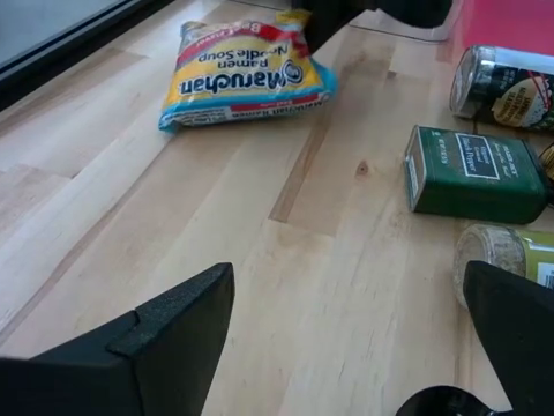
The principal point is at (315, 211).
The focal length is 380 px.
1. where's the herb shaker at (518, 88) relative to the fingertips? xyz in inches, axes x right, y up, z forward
(5.8, 4.5, 7.0)
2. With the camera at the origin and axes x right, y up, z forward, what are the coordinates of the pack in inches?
(-1.9, 4.0, 10.9)
